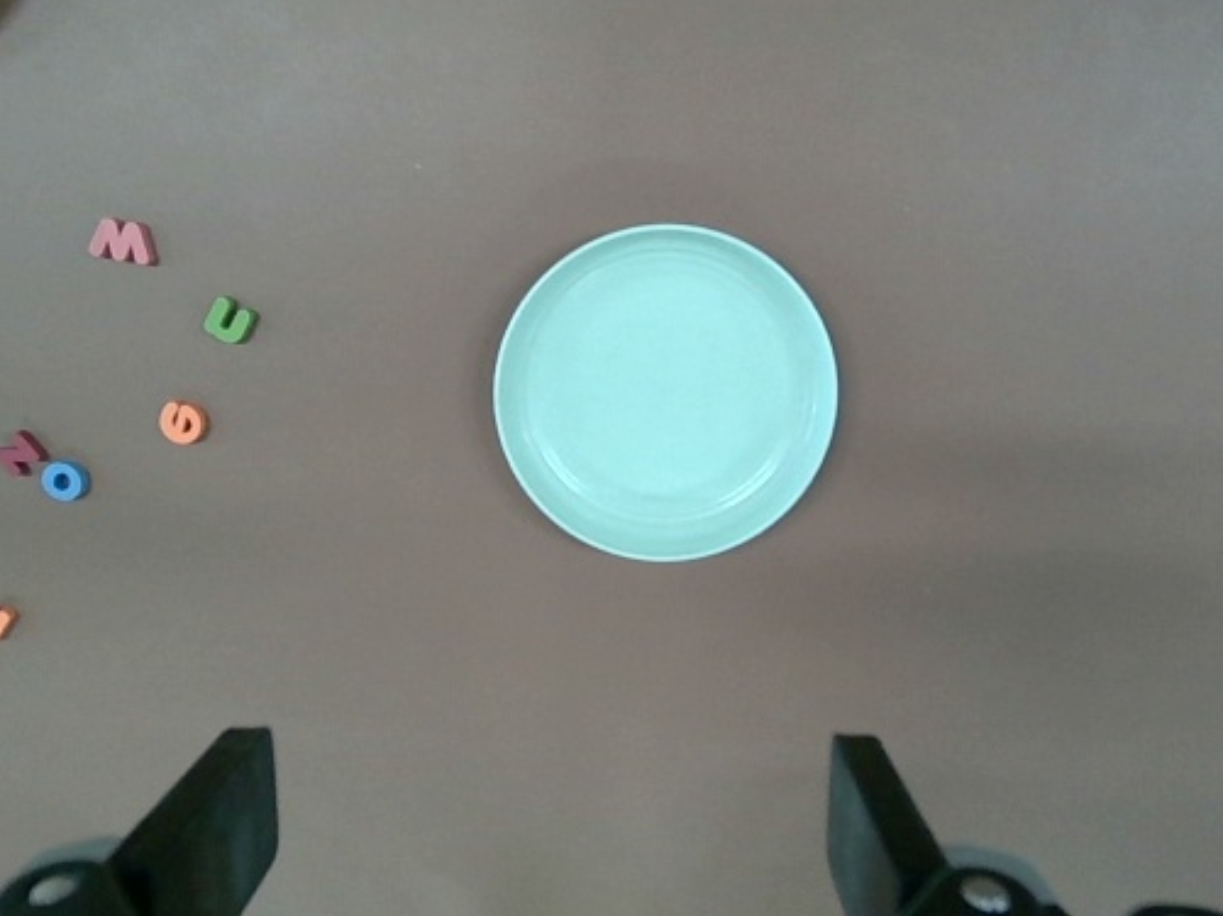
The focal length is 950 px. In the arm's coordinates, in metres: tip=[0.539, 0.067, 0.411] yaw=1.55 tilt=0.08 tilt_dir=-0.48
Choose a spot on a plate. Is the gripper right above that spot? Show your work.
Plate: at (662, 382)
Spot straight below the gripper: (622, 383)
Offset right in the image ≈ 0.023 m
Offset up in the image ≈ 0.000 m
Image right, in the arm's axes = (cos(yaw), sin(yaw)) = (cos(1.55), sin(1.55)) = (0.021, 1.000)
Image up, in the arm's axes = (-sin(yaw), cos(yaw)) = (-1.000, 0.021)
Move = offset right * image right + offset up * image up = 0.023 * (0.021, 1.000) + 0.000 * (-1.000, 0.021) = (0.000, 0.023) m
Goal = tip + move = (0.539, 0.067) + (0.000, 0.023) = (0.539, 0.090) m
Distance to move = sqrt(0.000^2 + 0.023^2) = 0.023 m
Lined up (within 0.02 m)? 0.023 >= 0.02, so no
